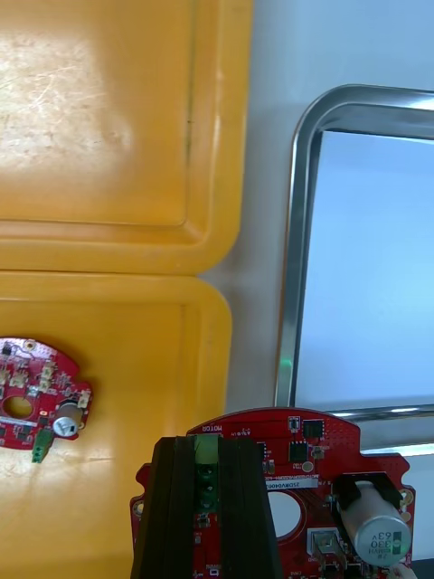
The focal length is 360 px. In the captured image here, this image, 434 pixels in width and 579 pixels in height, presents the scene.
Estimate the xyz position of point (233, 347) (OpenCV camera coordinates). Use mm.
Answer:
(19, 49, 262)

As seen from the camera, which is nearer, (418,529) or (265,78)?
(265,78)

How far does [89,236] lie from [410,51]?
245 mm

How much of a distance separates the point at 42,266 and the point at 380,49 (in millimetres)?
253

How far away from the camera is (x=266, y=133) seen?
0.235 m

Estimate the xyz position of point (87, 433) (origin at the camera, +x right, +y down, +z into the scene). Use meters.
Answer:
(-0.089, 0.112, 0.258)

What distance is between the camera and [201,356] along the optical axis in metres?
0.190

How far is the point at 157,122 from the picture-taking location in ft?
0.729

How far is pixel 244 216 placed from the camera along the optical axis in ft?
0.800

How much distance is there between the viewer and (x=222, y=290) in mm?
253

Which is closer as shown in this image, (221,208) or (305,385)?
(221,208)

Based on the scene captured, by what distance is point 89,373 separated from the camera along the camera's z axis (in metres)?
0.248

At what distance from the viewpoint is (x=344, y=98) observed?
0.208 meters

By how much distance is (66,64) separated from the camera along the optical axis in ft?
0.681

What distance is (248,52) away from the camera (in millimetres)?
161

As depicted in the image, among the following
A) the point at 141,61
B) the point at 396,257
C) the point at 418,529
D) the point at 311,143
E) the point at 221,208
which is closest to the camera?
the point at 221,208

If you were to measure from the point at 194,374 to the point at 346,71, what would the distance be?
21.9 centimetres

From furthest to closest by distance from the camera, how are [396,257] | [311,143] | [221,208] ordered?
[396,257] → [311,143] → [221,208]

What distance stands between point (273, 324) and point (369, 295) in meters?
0.077

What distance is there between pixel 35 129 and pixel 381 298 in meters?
0.265

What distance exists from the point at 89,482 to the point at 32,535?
6.2 centimetres

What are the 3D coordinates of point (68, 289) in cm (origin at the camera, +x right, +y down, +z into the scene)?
(-6.8, 0.4, 17.2)

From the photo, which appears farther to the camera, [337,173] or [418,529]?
[418,529]
